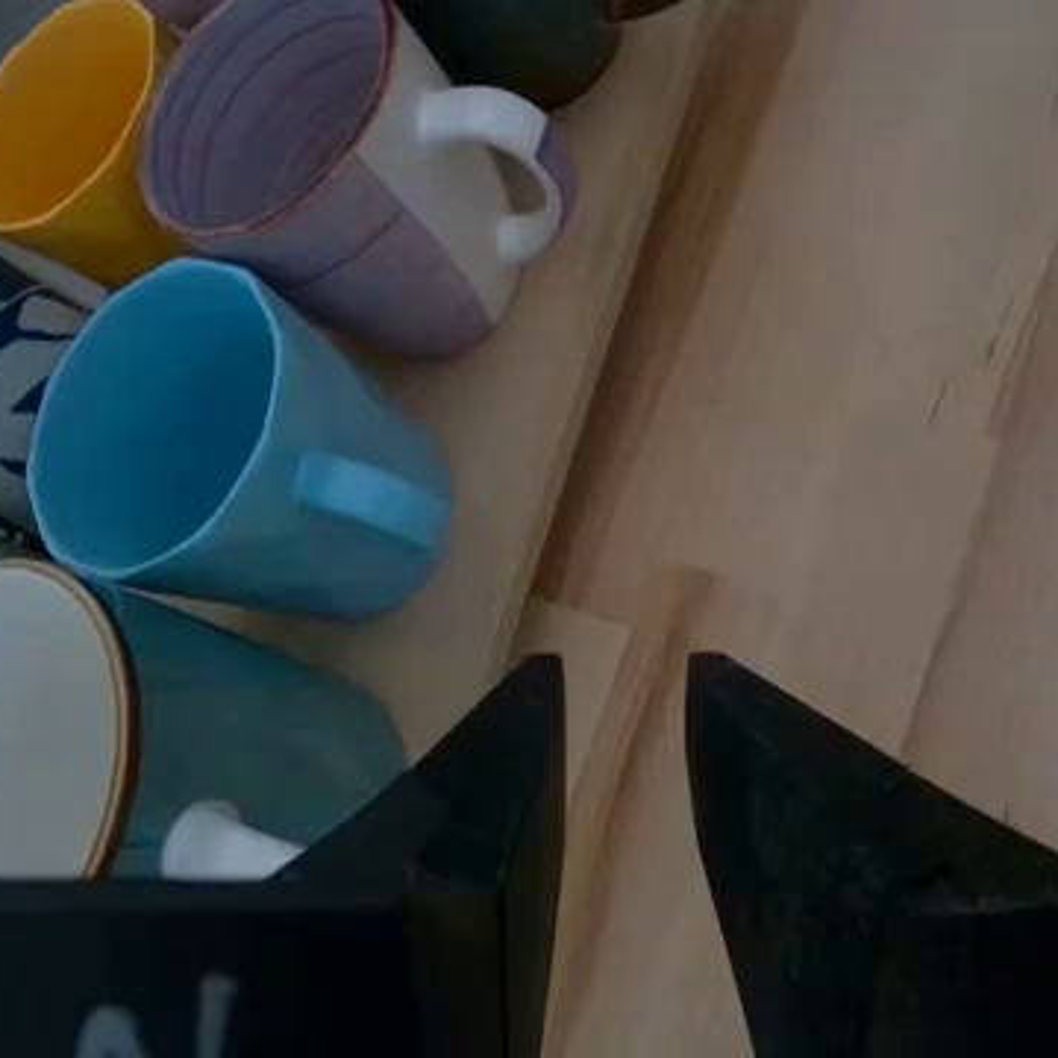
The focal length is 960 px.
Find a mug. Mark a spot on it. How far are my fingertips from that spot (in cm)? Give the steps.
Where the fingertips would meet: pixel (639, 703), depth ≈ 11.0 cm
Mug: pixel (201, 442), depth ≈ 28.2 cm
Ahead = object depth - fingertip depth = 28.2 - 11.0 = 17.2 cm
Right of the fingertips ≈ -11.4 cm
Down from the fingertips ≈ -4.7 cm
Distance = √(ahead² + right² + down²) = √(17.2² + (-11.4)² + (-4.7)²) = 21.2 cm
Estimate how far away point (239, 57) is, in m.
0.269
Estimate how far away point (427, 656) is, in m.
0.308
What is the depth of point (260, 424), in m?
0.286
